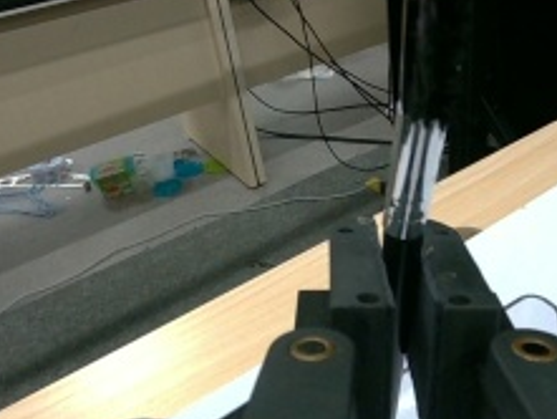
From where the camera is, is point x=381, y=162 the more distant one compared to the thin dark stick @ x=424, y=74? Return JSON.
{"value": true}

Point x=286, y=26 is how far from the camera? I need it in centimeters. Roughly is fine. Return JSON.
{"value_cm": 161}

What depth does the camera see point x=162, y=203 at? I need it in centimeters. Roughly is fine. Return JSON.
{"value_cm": 188}

